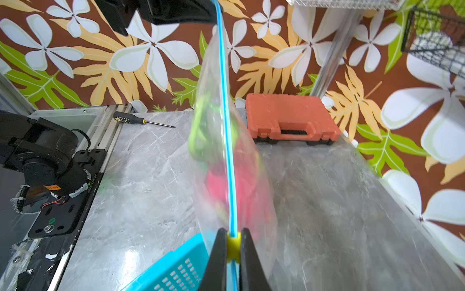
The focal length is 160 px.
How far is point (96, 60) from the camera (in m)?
0.47
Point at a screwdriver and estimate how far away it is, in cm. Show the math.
Location: (135, 120)
Edges: (113, 115), (175, 127)
Size in pixels = √((175 − 113)² + (127 − 115)²) = 63 px
Actual size ≈ 19.2 cm
Distance from the camera = focal length × actual size ÷ size in pixels = 160 × 19.2 ÷ 63 = 48.8 cm
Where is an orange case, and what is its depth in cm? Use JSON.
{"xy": [289, 118], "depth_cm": 49.7}
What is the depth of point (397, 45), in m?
0.41
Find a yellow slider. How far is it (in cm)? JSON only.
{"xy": [233, 248], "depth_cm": 8.4}
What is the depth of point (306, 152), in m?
0.49
